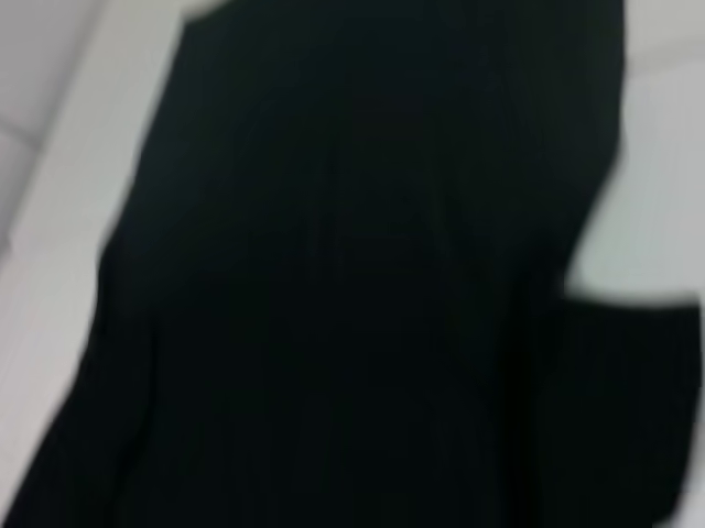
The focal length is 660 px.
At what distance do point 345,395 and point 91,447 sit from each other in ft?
0.914

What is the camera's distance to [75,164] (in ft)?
2.941

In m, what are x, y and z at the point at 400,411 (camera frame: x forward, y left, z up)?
(0.387, -0.023, -0.085)

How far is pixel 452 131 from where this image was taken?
0.454 m

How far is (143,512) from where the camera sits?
0.501m

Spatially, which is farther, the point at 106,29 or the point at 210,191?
the point at 106,29

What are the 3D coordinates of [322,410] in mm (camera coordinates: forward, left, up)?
(426, 24, -93)

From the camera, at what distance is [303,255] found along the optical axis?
50.1cm

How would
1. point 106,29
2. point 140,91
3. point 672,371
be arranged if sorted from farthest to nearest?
1. point 106,29
2. point 140,91
3. point 672,371

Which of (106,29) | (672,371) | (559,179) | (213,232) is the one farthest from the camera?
(106,29)

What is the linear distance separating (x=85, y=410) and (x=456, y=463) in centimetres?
39.3

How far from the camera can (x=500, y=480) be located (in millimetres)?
331

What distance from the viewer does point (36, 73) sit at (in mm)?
1040

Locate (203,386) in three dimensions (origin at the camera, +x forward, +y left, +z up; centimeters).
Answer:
(51.5, 12.1, -9.3)

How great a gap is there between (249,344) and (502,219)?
216mm

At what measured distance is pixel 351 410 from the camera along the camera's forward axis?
16.17 inches

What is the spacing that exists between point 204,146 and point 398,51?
0.238 meters

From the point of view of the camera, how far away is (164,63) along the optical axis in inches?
33.36

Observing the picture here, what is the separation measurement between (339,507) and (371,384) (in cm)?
7.3

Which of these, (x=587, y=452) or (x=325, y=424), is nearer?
(x=587, y=452)

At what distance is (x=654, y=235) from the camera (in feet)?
1.097

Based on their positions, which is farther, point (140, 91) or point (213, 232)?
point (140, 91)

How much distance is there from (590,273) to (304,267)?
8.60 inches
